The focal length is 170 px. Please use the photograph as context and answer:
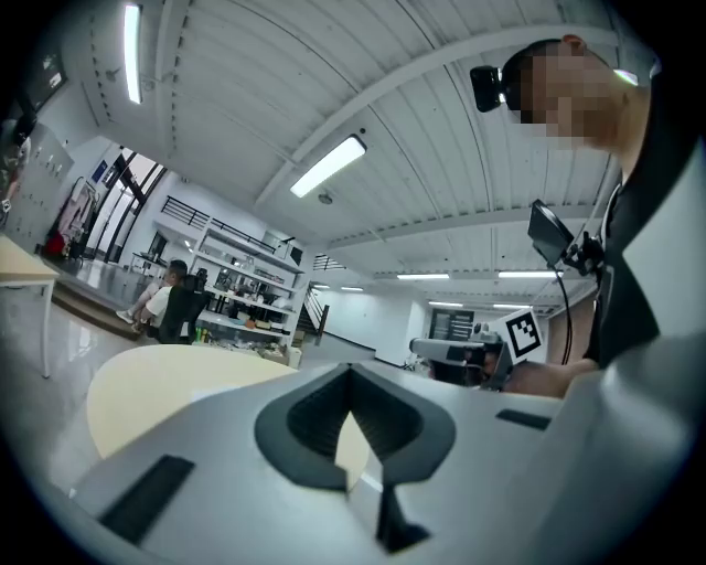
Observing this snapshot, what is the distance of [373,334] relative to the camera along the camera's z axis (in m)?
5.648

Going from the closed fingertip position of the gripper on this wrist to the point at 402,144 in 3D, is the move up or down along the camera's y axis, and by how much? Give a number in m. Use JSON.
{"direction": "up", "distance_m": 1.431}

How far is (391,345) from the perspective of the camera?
5.195 meters

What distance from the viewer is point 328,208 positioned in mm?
2709

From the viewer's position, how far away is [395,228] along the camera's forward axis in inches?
107.79

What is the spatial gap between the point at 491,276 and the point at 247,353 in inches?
195.25

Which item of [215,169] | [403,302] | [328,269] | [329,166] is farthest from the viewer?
[328,269]

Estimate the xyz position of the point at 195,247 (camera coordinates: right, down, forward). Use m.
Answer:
(-2.112, -0.469, 1.774)

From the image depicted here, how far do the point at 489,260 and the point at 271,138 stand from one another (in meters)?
4.151

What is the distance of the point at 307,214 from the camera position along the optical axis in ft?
10.024

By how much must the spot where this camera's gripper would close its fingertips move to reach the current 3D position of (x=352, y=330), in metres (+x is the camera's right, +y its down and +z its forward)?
(0.090, 1.794, 6.031)

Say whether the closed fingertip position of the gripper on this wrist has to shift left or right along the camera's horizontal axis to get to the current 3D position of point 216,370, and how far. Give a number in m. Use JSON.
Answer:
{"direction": "left", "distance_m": 0.610}

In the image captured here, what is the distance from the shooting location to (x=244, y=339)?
102.70 inches

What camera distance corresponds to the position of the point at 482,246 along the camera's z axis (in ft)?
8.054

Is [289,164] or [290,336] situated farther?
[290,336]

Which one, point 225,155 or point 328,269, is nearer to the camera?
point 225,155

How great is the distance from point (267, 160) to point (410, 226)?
2365mm

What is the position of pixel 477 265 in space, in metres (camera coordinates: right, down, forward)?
(2.749, -0.356, 3.074)

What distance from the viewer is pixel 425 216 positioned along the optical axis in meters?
2.294

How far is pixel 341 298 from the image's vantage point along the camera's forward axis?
6.777 m

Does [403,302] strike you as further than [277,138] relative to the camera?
Yes

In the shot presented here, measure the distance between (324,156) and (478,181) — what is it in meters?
1.671

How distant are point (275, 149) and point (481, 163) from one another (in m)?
2.268

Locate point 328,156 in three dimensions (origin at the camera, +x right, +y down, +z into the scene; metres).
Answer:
(-0.202, -1.176, 1.330)

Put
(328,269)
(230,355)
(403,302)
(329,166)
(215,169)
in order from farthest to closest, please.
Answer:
(328,269)
(403,302)
(215,169)
(329,166)
(230,355)

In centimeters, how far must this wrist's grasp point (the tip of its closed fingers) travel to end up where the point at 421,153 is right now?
200.0

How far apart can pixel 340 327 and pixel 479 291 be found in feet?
16.669
